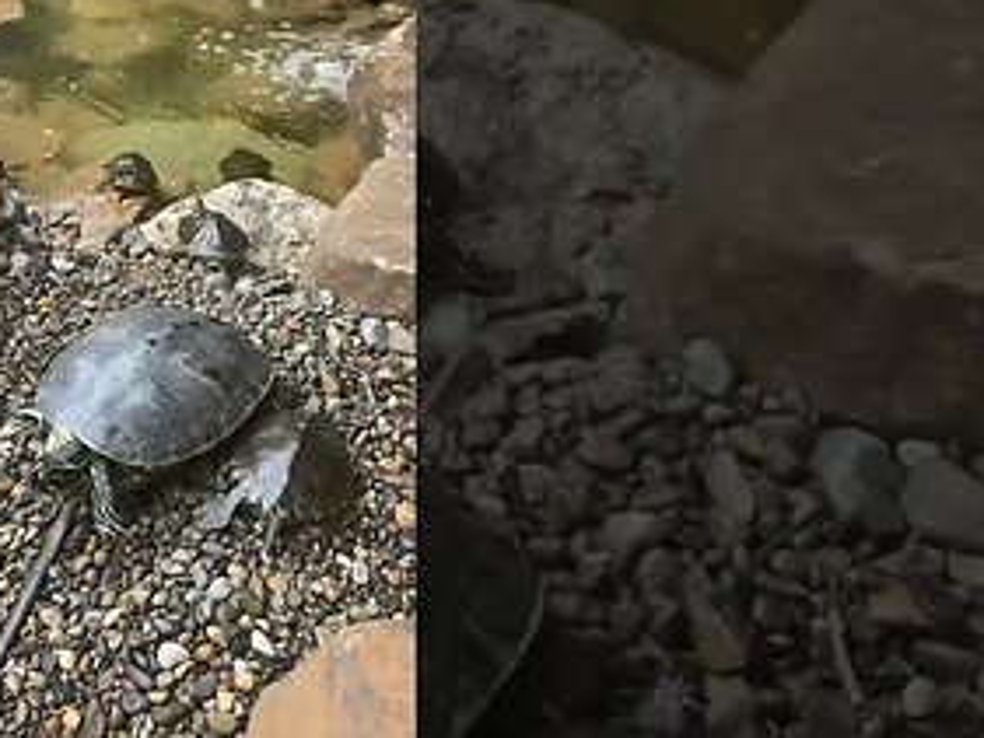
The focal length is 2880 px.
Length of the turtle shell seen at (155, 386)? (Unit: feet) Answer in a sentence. That's around 0.8 ft.
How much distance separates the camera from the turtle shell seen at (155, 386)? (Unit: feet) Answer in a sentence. It's about 9.2 ft away.
